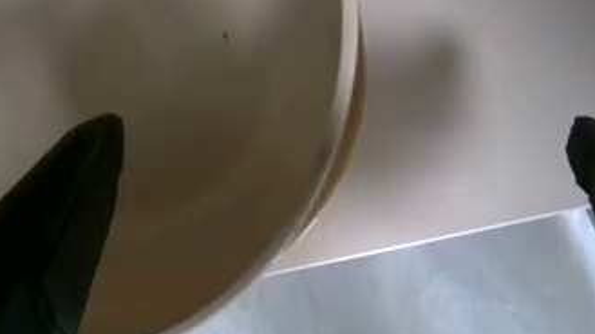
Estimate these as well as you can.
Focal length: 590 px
i need the depth for the point at (x=380, y=280)

60.2 centimetres

Is it the point at (x=433, y=13) or the point at (x=469, y=280) that's closer to the camera?

the point at (x=433, y=13)

I need to know if the point at (x=449, y=266) is closer than 100 centimetres to the camera.

yes

what depth is the point at (x=548, y=320) at

56.7 centimetres

Q: distance between the point at (x=548, y=320) and the point at (x=525, y=320)?

2.1 centimetres

Any idea how far the point at (x=263, y=302) is from the point at (x=469, y=280)?

21.2 centimetres

How much distance separates the camera from the point at (x=525, y=320)?

57.1 centimetres

